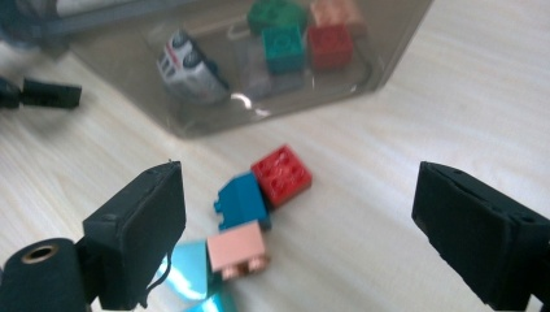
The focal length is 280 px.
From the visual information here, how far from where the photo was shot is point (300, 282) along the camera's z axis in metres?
0.18

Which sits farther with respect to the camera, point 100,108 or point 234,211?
point 100,108

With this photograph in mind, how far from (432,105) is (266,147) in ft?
0.45

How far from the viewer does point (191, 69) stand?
0.16 m

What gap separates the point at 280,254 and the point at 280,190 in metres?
0.04

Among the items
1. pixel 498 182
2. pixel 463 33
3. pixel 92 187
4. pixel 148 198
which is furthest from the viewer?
pixel 463 33

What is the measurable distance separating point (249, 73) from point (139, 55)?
62 mm

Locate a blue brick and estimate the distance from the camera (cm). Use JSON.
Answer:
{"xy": [241, 199], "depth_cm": 17.3}

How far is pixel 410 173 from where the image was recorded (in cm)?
20.2

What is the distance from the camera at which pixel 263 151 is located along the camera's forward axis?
222mm

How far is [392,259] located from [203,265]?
0.386 feet

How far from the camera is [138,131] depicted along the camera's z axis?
24.3 cm

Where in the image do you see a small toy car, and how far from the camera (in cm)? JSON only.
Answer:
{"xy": [191, 65], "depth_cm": 15.5}

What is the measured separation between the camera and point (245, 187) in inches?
6.94

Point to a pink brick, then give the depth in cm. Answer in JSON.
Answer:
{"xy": [236, 247], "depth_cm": 16.1}

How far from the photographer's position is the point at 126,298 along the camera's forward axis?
0.06 m

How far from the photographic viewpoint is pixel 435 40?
0.25 meters

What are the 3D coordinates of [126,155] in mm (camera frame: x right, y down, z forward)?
(-122, -1, 233)

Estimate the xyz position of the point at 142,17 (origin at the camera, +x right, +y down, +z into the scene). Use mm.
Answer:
(-52, -55, 111)

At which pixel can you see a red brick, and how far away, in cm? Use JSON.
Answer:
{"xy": [280, 173], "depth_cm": 19.1}

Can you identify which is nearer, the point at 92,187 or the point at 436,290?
the point at 436,290
